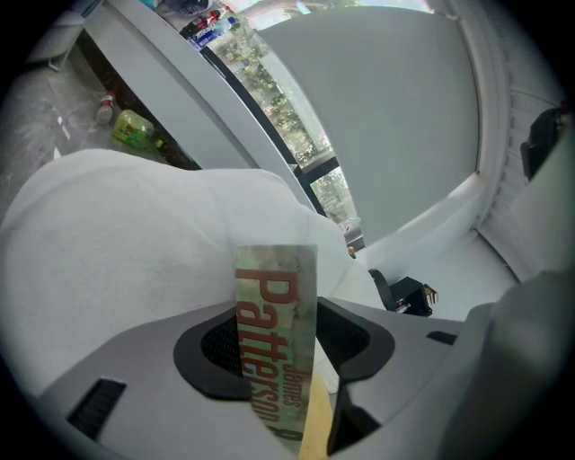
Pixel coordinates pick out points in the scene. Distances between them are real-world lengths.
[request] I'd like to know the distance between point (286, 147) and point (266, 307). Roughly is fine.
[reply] 828 mm
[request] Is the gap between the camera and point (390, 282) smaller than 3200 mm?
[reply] yep
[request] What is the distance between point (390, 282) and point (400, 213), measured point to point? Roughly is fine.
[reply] 919 mm
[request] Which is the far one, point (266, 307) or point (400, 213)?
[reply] point (400, 213)
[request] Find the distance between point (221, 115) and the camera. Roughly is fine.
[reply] 356 mm
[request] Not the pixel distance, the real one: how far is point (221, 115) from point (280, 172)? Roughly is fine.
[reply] 304 mm
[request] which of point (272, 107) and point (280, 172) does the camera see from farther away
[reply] point (272, 107)
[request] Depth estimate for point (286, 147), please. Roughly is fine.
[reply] 714 mm
